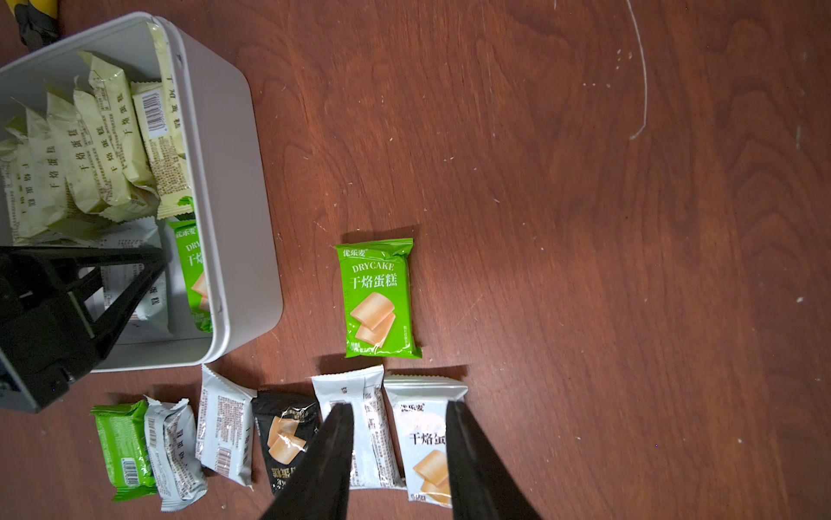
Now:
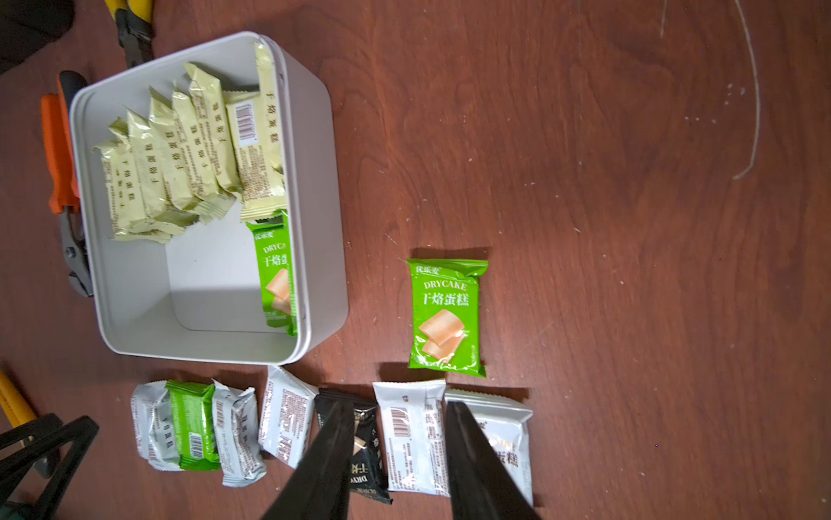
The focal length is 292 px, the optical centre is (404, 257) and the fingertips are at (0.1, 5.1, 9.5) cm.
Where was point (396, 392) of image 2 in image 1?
[335, 385]
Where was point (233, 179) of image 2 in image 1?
[142, 172]
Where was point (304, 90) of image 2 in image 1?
[214, 76]
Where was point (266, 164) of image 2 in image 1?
[177, 154]
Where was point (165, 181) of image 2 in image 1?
[69, 183]
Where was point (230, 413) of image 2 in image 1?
[162, 429]
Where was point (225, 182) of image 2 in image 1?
[133, 176]
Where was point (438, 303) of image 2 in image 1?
[368, 286]
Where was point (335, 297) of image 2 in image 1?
[263, 291]
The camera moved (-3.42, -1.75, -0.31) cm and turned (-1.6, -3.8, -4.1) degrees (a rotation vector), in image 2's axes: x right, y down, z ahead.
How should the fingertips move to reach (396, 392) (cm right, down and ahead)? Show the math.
In image 1: (335, 385)
Lens distortion: small
Without the rotation = (335, 385) rotated by (1.6, 3.8, 4.1) degrees = (347, 369)
Parallax in x = 347 - 396 = -49 px
Pixels from centre = 347 - 404 = -57 px
Depth = (focal length × move right - pixels from centre × move ahead) / parallax = (292 × (-3.42) - (-57) × (-0.31)) / (-49) = (-998.64 - 17.67) / (-49) = -1016.31 / (-49) = 20.7 cm
Right of the camera ≈ -0.6 cm
Down from the camera ≈ 9.0 cm
Offset = (right, down, depth) - fingertips = (-0.6, 9.0, 20.7) - (0.1, 5.1, 9.5) = (-0.7, 3.9, 11.2) cm
Would closing now pinch that exact spot? no
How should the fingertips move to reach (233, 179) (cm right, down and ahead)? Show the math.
In image 1: (142, 172)
Lens distortion: small
Without the rotation = (142, 172) rotated by (1.6, 3.8, 4.1) degrees = (179, 151)
Parallax in x = 179 - 233 = -54 px
Pixels from centre = 179 - 404 = -225 px
Depth = (focal length × move right - pixels from centre × move ahead) / parallax = (292 × (-3.42) - (-225) × (-0.31)) / (-54) = (-998.64 - 69.75) / (-54) = -1068.39 / (-54) = 19.8 cm
Right of the camera ≈ -11.7 cm
Down from the camera ≈ -4.9 cm
Offset = (right, down, depth) - fingertips = (-11.7, -4.9, 19.8) - (0.1, 5.1, 9.5) = (-11.8, -10.0, 10.3) cm
Would closing now pinch that exact spot? no
